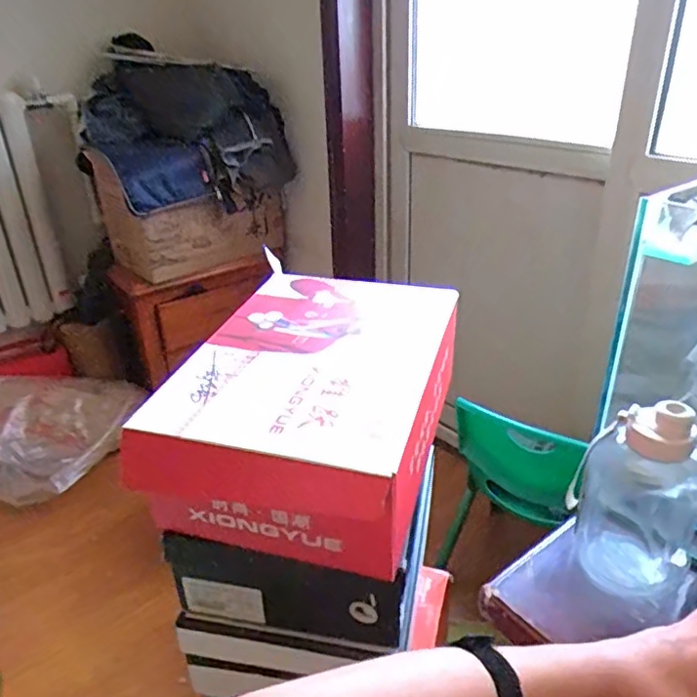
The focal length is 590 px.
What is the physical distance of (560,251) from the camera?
126.9 centimetres

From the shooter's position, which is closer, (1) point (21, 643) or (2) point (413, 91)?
(1) point (21, 643)

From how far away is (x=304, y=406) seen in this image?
0.501 meters

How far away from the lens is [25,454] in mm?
1599

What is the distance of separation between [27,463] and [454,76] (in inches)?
61.16

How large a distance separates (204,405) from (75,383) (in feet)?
4.371

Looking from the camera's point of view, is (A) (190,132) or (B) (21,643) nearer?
(B) (21,643)

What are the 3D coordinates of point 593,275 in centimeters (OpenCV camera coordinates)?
(52.0, -15.5, 125.6)

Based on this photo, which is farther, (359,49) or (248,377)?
(359,49)

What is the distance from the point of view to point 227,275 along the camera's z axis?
1724 millimetres

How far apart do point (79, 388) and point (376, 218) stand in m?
0.982

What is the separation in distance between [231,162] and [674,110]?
1.058 meters

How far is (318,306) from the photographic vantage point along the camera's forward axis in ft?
2.200

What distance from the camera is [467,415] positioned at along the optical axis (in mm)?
1097

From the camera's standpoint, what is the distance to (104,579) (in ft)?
4.462

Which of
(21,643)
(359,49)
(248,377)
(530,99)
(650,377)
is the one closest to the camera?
(248,377)

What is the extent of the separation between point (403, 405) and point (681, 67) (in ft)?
2.829

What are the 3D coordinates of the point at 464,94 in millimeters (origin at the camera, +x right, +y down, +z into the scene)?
(309, -679, 1577)

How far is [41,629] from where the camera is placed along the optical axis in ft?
4.051

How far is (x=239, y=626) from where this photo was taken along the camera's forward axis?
572 millimetres

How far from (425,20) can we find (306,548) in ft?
4.496

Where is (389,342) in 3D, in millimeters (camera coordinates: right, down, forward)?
(42, -6, 600)

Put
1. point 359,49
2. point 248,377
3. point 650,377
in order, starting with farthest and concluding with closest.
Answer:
point 359,49, point 650,377, point 248,377
